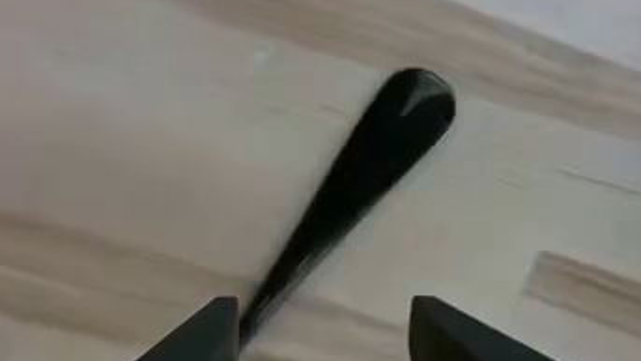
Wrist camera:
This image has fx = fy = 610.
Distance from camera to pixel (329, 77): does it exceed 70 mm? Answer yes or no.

Yes.

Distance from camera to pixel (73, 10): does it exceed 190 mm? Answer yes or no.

No.

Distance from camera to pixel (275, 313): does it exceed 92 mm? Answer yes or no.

Yes.

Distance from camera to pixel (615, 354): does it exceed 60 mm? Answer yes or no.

Yes.

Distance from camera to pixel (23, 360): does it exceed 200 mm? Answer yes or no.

No.

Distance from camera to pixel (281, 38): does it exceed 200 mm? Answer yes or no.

No.

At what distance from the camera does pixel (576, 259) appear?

Around 146 mm.

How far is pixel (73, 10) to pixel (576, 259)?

Around 127 mm.

